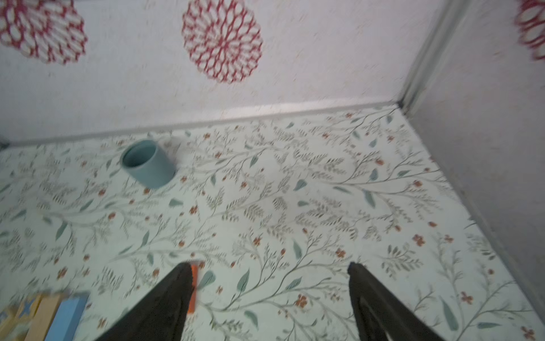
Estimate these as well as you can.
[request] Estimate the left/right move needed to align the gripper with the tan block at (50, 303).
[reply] About 340 millimetres left, I think.
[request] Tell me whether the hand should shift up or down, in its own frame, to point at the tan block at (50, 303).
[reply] To aim directly at the tan block at (50, 303), the end effector must shift, in its own frame, down.
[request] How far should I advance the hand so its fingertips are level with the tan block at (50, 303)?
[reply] The tan block at (50, 303) is 115 millimetres ahead.
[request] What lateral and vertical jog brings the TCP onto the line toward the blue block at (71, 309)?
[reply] The move is 300 millimetres left and 223 millimetres down.
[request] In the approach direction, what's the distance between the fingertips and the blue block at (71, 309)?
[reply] Looks like 107 millimetres.
